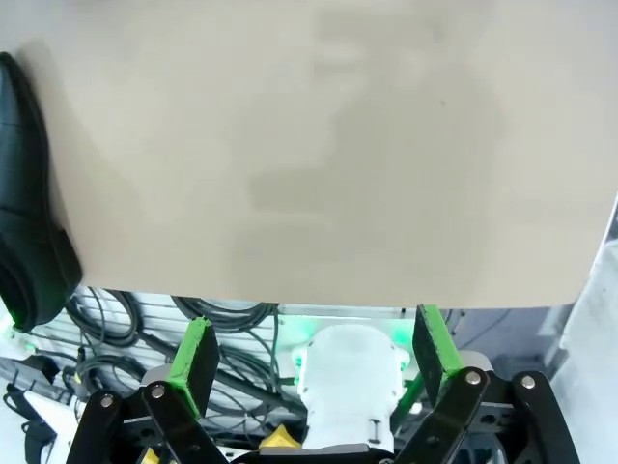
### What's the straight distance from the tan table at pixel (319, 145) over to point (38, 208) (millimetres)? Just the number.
266

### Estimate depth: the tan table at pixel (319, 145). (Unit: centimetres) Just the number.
24

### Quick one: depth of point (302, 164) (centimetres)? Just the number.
25

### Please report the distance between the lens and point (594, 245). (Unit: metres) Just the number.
0.25

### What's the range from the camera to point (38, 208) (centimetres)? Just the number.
26

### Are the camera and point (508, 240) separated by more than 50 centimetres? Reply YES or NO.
NO.

